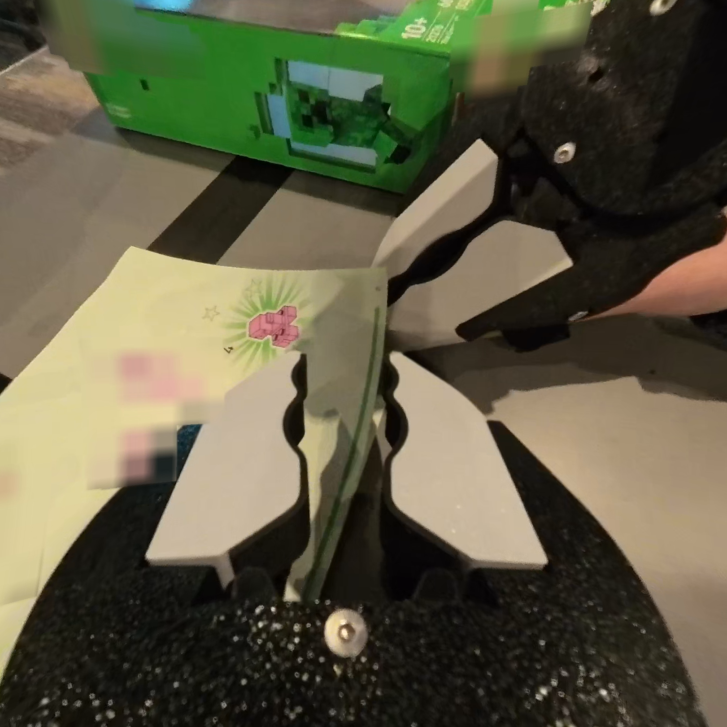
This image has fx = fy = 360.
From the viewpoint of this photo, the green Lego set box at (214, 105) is 23.7 centimetres away.
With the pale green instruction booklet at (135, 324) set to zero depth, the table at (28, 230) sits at 3.9 centimetres.
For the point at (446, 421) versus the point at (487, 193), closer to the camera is the point at (446, 421).
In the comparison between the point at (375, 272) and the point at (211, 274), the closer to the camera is the point at (375, 272).
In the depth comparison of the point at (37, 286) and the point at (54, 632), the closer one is the point at (54, 632).
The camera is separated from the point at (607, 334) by 19.6 centimetres.
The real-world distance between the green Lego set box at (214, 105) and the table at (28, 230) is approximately 14.7 centimetres.
